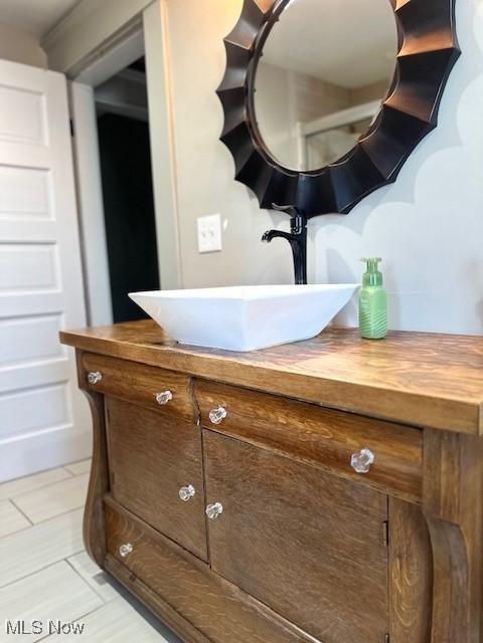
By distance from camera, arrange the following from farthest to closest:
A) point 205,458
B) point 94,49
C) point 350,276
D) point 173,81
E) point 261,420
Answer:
point 94,49 → point 173,81 → point 350,276 → point 205,458 → point 261,420

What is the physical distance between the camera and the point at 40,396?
7.63 feet

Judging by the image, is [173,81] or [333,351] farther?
[173,81]

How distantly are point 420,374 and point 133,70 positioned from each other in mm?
2711

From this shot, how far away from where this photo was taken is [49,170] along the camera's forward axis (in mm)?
2289

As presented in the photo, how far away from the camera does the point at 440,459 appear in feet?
1.95

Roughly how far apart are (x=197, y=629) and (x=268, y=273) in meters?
0.98

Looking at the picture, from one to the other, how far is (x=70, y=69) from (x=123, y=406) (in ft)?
6.12

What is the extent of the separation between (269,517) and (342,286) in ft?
1.64

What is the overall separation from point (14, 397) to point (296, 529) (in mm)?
1851

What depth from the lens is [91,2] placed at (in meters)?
1.98

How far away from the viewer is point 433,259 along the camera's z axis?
3.49 ft

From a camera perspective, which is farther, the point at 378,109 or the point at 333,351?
the point at 378,109

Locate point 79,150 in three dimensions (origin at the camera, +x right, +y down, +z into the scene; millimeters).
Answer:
(-848, -901, 2406)

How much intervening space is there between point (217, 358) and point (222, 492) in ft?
1.04

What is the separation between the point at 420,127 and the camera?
3.40 feet

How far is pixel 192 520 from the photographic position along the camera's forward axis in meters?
1.08

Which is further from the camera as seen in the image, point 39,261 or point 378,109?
point 39,261

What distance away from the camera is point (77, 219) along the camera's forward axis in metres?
2.45

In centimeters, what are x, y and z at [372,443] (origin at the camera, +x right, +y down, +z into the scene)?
(19, 18, 67)

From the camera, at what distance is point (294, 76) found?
1.30 metres

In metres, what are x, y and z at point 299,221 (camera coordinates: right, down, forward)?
(0.15, -0.26, 1.18)

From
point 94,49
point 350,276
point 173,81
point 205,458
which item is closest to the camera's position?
point 205,458
